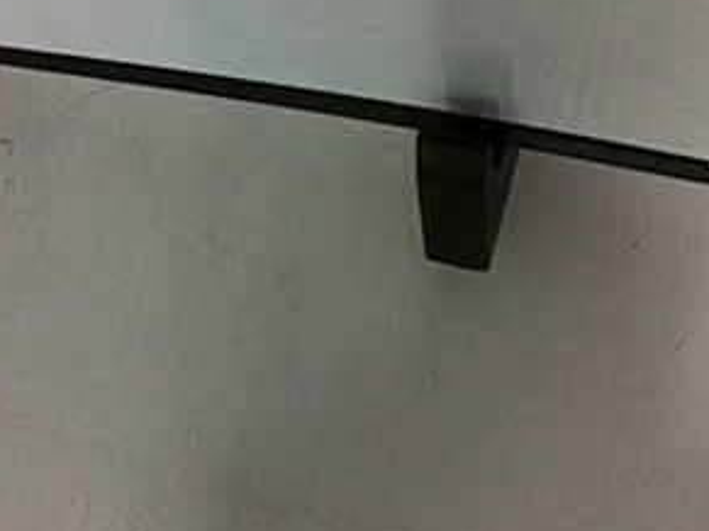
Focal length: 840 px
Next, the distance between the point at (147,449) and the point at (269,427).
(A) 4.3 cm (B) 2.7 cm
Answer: (B) 2.7 cm
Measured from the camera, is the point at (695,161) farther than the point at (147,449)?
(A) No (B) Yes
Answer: (A) No
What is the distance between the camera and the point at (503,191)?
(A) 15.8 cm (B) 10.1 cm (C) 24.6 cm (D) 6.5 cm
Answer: (A) 15.8 cm
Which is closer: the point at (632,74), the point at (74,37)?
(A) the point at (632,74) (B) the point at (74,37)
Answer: (A) the point at (632,74)
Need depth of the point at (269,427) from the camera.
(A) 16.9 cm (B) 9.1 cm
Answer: (A) 16.9 cm
